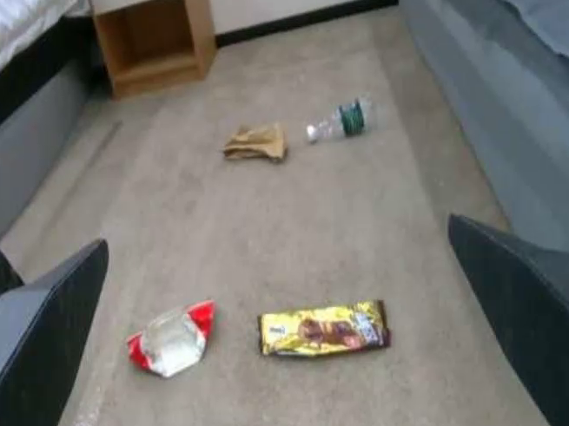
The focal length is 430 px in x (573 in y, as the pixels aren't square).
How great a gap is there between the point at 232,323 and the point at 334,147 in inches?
20.04

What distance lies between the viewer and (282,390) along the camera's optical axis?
64.9 cm

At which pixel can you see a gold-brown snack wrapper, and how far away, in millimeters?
(324, 329), 698 millimeters

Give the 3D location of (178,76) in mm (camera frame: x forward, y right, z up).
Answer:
(1715, -437, 421)

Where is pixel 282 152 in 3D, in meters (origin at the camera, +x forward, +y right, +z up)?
(1.110, -0.007, 0.119)

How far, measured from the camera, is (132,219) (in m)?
1.066

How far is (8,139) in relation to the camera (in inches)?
46.24

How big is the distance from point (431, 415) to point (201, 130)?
98.4 centimetres

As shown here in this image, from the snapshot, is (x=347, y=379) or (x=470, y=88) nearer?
(x=347, y=379)

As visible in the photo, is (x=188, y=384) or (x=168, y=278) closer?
(x=188, y=384)

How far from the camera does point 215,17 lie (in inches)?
75.46

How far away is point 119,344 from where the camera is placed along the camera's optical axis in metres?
0.771

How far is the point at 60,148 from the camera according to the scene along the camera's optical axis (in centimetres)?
146.0

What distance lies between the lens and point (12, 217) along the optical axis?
1163mm

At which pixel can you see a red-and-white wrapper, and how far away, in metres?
(172, 338), 0.706 metres

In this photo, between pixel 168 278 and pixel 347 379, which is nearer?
pixel 347 379

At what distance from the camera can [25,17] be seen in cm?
122.7

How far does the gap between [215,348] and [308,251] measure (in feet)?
0.795

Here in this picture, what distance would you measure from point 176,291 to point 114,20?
1.261 metres

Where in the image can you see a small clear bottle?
(339, 123)
